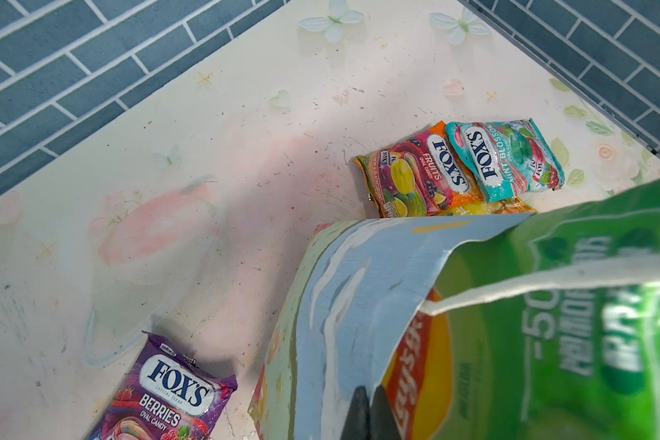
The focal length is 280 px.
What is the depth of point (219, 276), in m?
0.382
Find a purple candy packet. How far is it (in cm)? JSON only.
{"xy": [163, 411], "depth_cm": 31.3}
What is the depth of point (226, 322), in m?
0.367
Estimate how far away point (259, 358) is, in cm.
35.8
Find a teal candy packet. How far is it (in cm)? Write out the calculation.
Position in the image: (506, 154)
Opposite edges: (499, 122), (513, 196)
Size in pixels = √((513 - 499)² + (196 - 122)²) = 75 px
Physical size ≈ 10.9 cm
Depth = focal length · physical size / size in pixels = 280 · 10.9 / 75 = 40.7 cm
